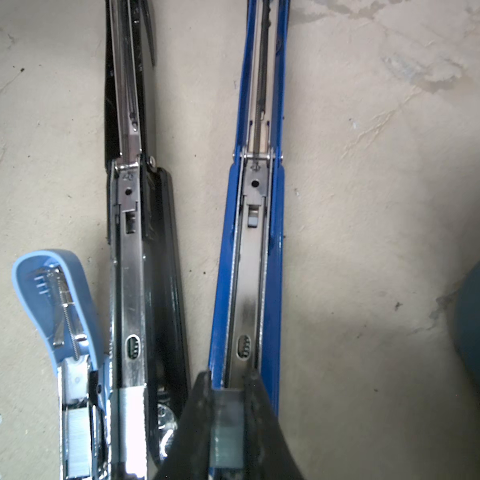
If the camera turned away from the small light-blue stapler @ <56, 291> by mistake, from which edge of the view would the small light-blue stapler @ <56, 291> leave, left or right?
Left.
Suppose a radar at the camera lens pinged once. Would the echo off the blue stapler @ <276, 249> arrive before the echo off the short grey staple strip @ <227, 434>?
No.
In a depth map where nearer surfaces are rendered brighter, which of the blue stapler @ <276, 249> or the short grey staple strip @ <227, 434> would appear brighter?
The short grey staple strip.
If this photo were printed on thin paper and viewed from the printed side, on which side would the small light-blue stapler @ <56, 291> be: right or left?
Left.
Which of the short grey staple strip @ <227, 434> or the blue stapler @ <276, 249> sits with a smaller gap to the image's lower border?
The short grey staple strip.
